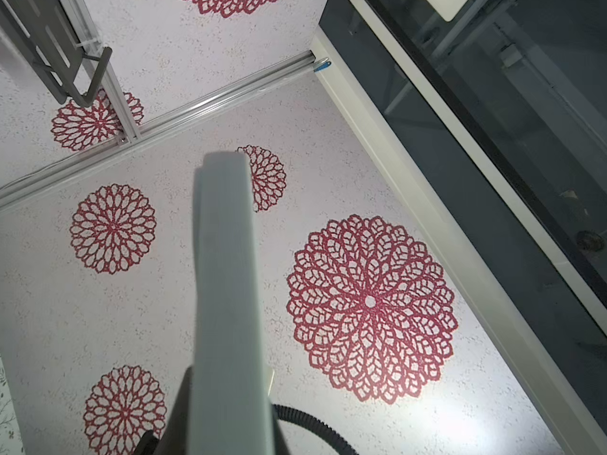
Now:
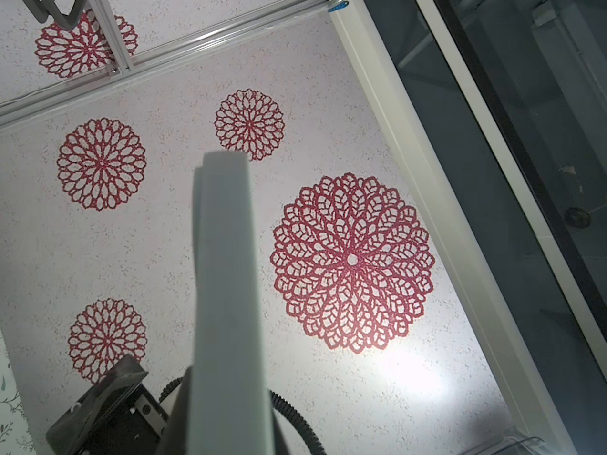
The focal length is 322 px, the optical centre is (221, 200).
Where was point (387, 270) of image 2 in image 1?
[408, 310]
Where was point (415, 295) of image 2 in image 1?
[440, 333]
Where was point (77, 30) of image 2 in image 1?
[90, 108]
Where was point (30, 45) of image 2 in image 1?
[47, 124]
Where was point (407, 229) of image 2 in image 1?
[421, 265]
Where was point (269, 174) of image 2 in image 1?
[276, 223]
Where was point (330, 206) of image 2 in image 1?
[340, 248]
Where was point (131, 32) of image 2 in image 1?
[138, 105]
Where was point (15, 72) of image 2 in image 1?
[32, 149]
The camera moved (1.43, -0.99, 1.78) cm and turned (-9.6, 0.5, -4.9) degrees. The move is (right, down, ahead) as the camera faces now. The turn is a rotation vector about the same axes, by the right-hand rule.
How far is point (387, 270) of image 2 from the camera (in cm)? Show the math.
Same point in image 1: (408, 310)
Lens distortion: small
Corrected for the turn = (408, 310) rotated by (9.6, -0.5, 4.9) degrees = (389, 267)
Disparity in y = 267 − 270 = -3 px, too small to triangulate
Estimated depth ≈ 74.6 cm
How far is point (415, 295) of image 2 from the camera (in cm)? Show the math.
Same point in image 1: (440, 333)
Lens distortion: small, but non-square pixels can throw off triangulation
Estimated depth ≈ 74.2 cm
